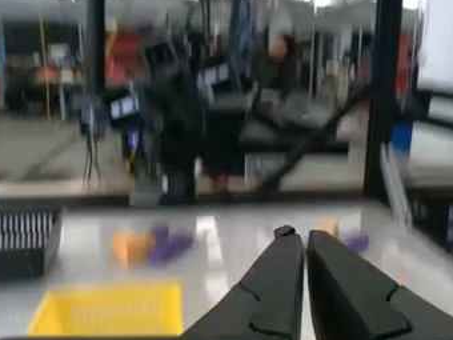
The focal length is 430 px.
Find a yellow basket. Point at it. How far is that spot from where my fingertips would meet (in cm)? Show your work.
Where the fingertips would meet: at (306, 248), depth ≈ 11.0 cm
Yellow basket: at (121, 310), depth ≈ 40.3 cm
Forward = object depth - fingertip depth = 40.3 - 11.0 = 29.3 cm
Right of the fingertips ≈ -14.6 cm
Down from the fingertips ≈ 11.0 cm
Distance = √(forward² + right² + down²) = √(29.3² + (-14.6)² + 11.0²) = 34.5 cm
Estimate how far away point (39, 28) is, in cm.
370.2
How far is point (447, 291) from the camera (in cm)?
53.1
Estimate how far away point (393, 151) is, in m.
0.83
